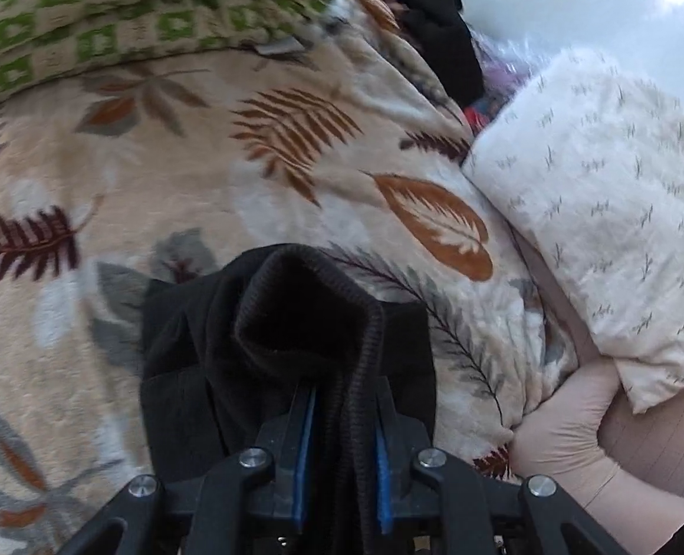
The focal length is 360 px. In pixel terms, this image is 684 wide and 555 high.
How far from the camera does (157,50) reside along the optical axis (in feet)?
1.012

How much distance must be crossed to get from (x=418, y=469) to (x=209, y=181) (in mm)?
280

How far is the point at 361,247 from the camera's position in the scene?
32.1 cm

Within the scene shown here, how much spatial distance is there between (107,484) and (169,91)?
0.354 m

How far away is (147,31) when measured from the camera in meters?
0.280

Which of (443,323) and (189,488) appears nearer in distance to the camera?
(189,488)

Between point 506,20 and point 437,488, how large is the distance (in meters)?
0.872

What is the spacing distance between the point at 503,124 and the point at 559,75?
0.104m

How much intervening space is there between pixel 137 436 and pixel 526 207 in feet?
1.349

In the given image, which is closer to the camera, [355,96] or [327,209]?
[327,209]

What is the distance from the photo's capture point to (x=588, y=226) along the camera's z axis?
30.8cm

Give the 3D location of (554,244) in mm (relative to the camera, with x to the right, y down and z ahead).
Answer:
(225, -37, 336)

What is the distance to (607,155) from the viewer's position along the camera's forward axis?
0.291m

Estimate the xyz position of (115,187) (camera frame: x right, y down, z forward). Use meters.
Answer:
(-0.185, -0.077, 0.250)

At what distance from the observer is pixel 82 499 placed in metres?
0.153

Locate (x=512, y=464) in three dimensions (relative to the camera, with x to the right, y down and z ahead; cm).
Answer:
(18.8, 20.2, 32.6)

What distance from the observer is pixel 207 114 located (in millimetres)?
315

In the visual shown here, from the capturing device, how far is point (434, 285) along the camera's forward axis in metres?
0.333

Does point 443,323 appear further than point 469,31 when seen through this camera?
No

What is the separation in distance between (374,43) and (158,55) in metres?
0.289

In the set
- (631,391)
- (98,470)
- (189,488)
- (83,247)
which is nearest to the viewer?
(189,488)

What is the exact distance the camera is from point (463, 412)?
292mm

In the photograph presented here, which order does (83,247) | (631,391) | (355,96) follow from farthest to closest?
(355,96), (631,391), (83,247)
